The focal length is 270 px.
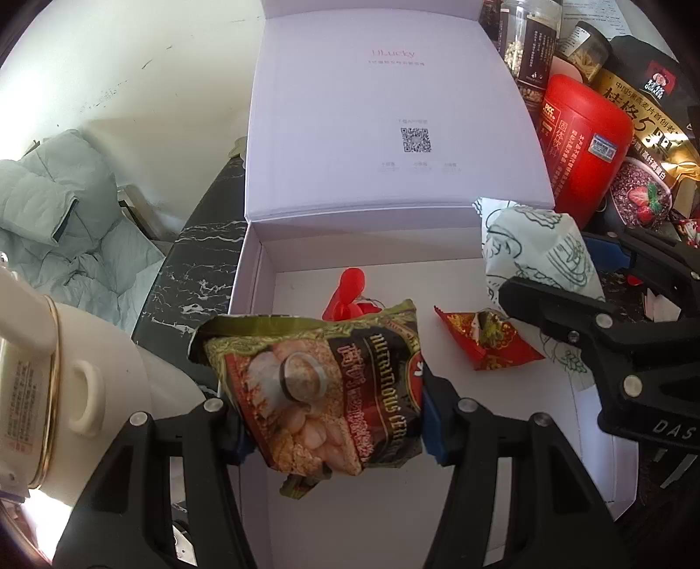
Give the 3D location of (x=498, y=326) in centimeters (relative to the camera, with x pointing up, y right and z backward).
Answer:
(-2.8, 9.3, -13.9)

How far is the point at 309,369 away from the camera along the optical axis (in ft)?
0.256

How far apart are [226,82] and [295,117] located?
32.6 centimetres

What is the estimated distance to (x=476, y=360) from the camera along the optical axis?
14.4cm

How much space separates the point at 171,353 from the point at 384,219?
188 mm

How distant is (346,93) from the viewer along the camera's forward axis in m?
0.158

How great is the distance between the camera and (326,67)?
6.25 inches

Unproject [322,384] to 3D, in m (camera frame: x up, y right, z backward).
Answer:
(-0.032, -0.006, -0.078)

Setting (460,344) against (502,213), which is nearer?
(502,213)

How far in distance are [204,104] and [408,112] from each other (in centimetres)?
41.5

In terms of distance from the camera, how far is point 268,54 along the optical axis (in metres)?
0.161

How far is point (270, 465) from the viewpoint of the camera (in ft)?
0.228

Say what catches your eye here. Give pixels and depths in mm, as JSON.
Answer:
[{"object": "box", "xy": [254, 280], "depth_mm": 160}, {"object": "cereal packet", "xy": [324, 389], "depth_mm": 79}]

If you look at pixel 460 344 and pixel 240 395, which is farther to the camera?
pixel 460 344

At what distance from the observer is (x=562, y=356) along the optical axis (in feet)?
0.257

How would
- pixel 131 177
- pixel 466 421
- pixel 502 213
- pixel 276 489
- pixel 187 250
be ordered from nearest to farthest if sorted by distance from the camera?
pixel 466 421 < pixel 502 213 < pixel 276 489 < pixel 187 250 < pixel 131 177

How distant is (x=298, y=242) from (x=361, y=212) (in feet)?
0.158

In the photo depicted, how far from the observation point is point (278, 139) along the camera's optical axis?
0.159 m
